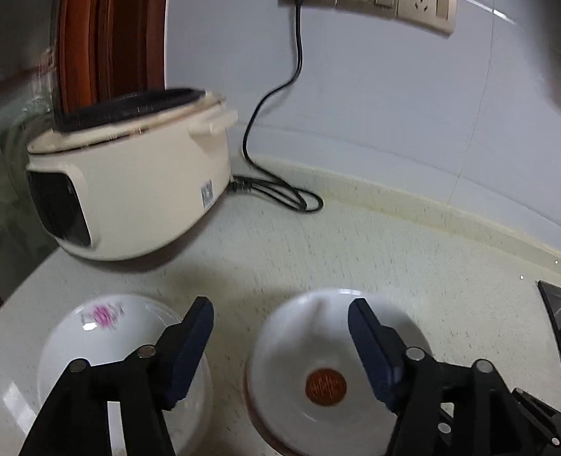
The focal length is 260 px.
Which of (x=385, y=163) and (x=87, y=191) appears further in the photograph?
(x=385, y=163)

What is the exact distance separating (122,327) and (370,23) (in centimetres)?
46.3

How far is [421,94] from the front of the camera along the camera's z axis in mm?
292

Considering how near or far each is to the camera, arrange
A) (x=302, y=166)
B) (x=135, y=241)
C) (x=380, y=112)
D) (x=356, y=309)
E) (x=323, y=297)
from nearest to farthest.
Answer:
(x=356, y=309) < (x=323, y=297) < (x=135, y=241) < (x=380, y=112) < (x=302, y=166)

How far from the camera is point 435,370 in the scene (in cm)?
6.2

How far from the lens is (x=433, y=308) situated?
0.810 ft

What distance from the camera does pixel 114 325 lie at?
0.18 meters

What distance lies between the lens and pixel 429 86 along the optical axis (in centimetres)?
28.0

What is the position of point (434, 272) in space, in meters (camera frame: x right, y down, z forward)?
(0.205, 0.059, 0.295)

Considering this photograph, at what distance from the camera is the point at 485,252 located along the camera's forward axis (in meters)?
0.34

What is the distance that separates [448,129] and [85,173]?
443 millimetres

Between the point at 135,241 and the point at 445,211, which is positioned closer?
the point at 135,241

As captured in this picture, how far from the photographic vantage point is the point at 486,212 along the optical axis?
33.6cm

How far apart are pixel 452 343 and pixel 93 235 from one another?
0.37 m

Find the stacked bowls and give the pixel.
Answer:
(326, 368)

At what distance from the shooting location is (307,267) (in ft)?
0.96

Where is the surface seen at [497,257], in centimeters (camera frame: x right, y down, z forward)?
(38.0, 5.0, 32.8)

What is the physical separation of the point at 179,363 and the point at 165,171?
0.613 ft
